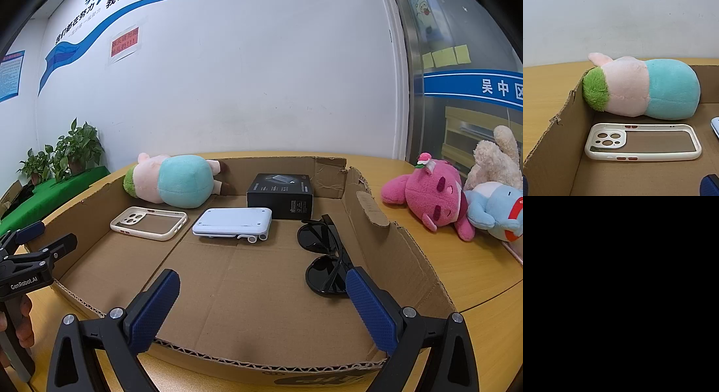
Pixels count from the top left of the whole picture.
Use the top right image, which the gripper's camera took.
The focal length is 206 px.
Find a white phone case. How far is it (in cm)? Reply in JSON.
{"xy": [642, 142], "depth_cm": 27.5}
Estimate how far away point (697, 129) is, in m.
0.300
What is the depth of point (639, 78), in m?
0.286
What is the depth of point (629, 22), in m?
0.775
